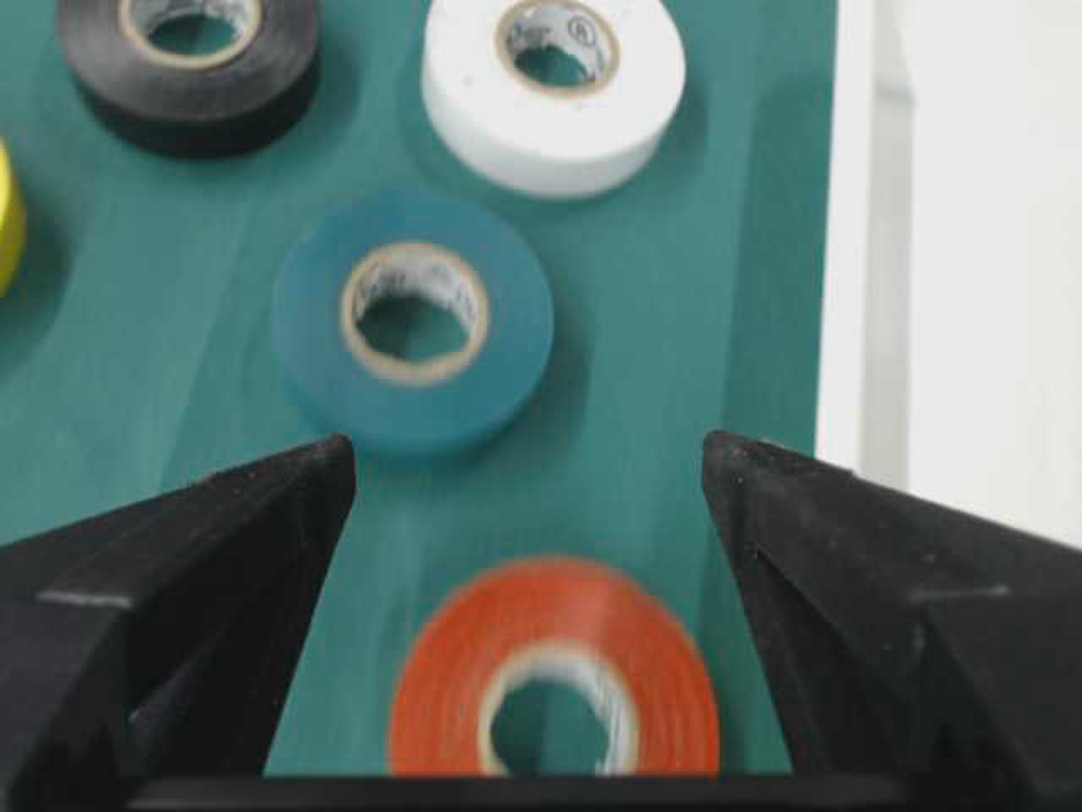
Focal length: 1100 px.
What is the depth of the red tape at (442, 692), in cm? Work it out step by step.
True span ≈ 6.9 cm
Edges: (404, 667), (703, 665)
Apparent span = sqrt((703 - 404)^2 + (667 - 665)^2) = 299 px
Depth = focal length * true span / apparent span = 1100 * 6.9 / 299 = 25.4 cm
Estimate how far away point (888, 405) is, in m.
0.31
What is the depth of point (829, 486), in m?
0.12
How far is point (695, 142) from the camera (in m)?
0.34
